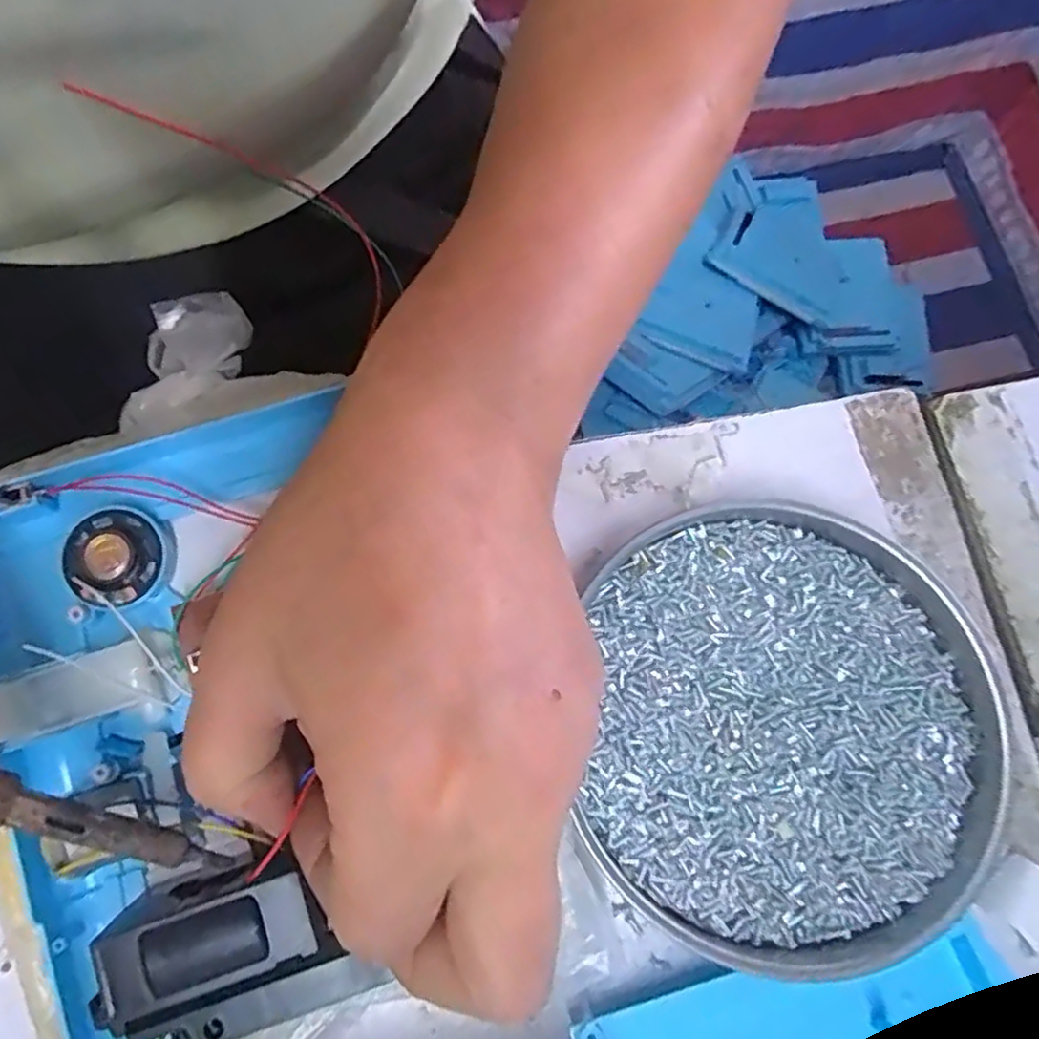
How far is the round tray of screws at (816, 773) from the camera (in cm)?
22.7
